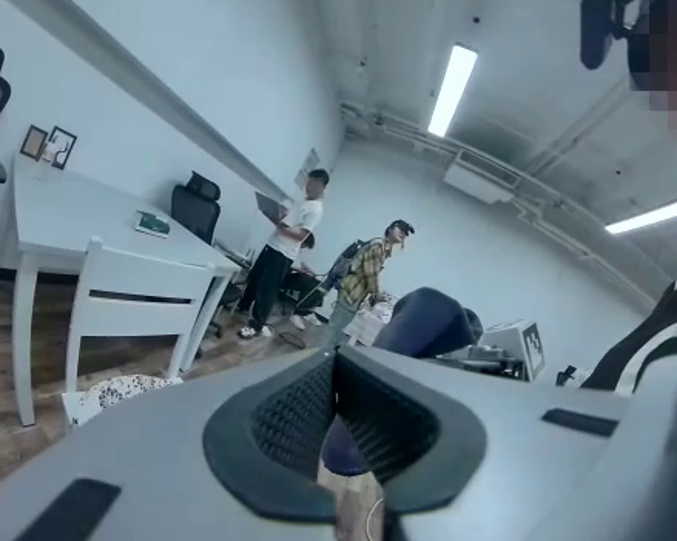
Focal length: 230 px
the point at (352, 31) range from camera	157 cm
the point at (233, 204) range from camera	229 cm
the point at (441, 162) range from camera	326 cm
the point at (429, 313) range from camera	17 cm
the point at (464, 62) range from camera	123 cm
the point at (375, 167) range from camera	352 cm
